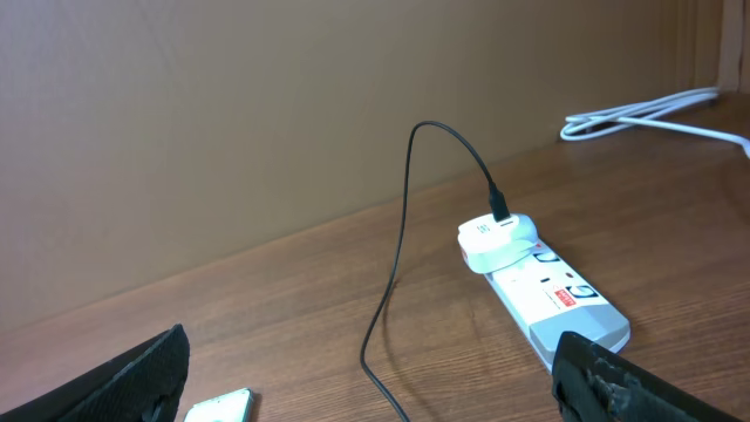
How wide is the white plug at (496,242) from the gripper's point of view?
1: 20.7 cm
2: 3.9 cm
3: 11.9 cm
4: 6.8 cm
4

